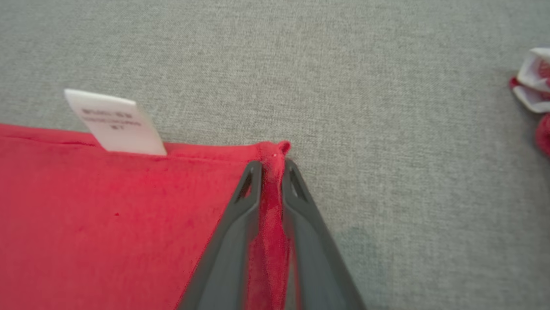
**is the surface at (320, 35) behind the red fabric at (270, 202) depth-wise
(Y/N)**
Y.

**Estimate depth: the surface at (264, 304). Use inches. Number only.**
3.4

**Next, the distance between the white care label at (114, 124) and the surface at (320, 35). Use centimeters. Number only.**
11.3

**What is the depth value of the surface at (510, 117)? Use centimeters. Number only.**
11.6

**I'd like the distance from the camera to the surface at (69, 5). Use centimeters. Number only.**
15.2

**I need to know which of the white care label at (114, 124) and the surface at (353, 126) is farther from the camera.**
surface at (353, 126)

